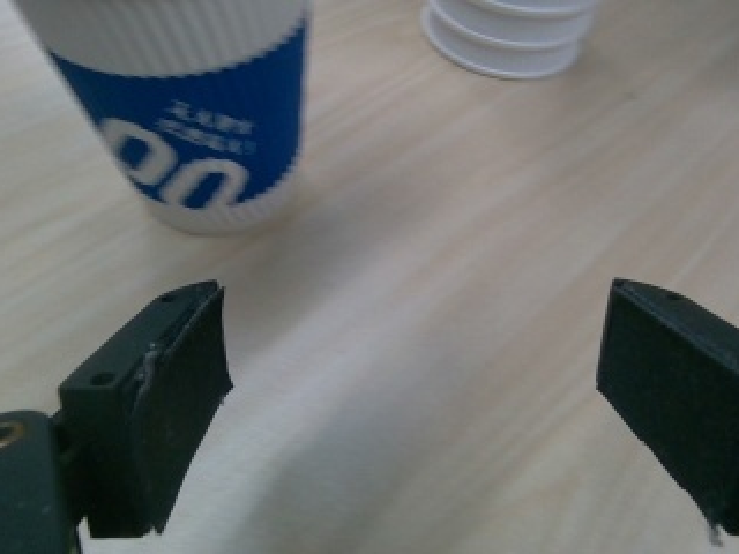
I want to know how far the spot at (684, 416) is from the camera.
approx. 6.5 centimeters
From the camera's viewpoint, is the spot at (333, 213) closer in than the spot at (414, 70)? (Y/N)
Y
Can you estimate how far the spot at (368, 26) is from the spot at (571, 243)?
approx. 15.0 centimeters
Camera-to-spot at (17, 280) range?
approx. 16.0 centimeters
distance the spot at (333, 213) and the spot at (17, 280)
approx. 10.6 centimeters
